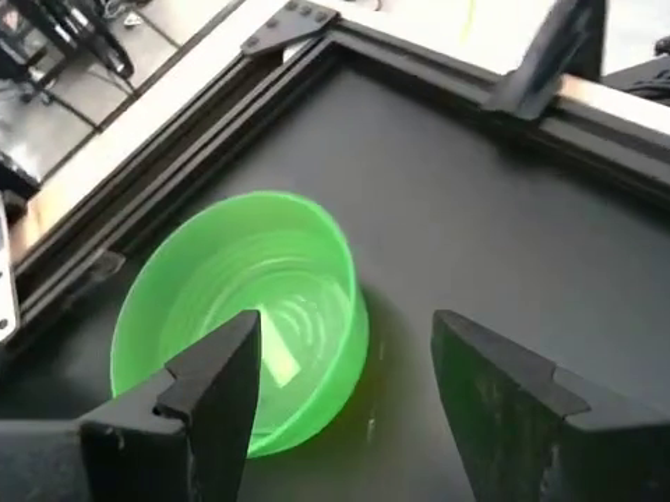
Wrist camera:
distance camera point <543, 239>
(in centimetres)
19.6 centimetres
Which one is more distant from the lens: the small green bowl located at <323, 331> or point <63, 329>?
point <63, 329>
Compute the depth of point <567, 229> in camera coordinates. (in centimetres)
19.4 centimetres
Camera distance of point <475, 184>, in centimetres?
22.4 centimetres
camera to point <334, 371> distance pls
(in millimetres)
160 millimetres
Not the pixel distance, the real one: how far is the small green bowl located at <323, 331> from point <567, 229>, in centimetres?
11.2 centimetres
